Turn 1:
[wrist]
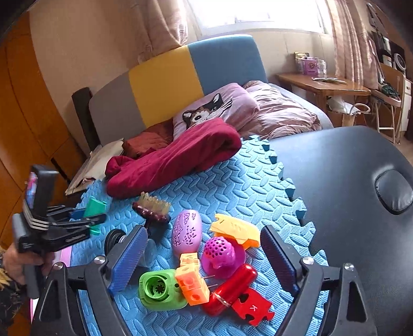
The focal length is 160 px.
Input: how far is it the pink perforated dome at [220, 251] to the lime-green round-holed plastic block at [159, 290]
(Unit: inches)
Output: 3.3 inches.
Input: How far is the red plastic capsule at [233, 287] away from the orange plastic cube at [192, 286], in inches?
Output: 1.8 inches.
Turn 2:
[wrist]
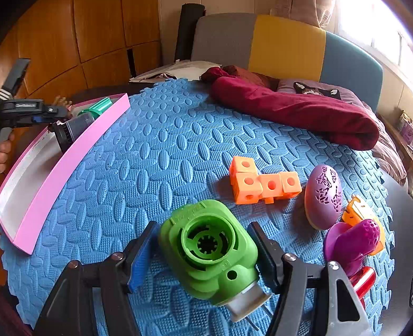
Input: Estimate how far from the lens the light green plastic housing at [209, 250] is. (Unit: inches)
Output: 3.1 inches.
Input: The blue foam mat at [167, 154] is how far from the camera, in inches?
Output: 7.1 inches.
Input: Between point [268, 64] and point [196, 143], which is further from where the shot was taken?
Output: Point [268, 64].
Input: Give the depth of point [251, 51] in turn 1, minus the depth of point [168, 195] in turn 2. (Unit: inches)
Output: 22.3 inches.
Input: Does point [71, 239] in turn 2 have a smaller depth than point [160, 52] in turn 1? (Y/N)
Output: Y.
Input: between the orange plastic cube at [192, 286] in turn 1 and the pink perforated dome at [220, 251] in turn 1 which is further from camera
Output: The pink perforated dome.
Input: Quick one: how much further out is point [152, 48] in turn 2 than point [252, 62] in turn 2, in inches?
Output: 13.8 inches.
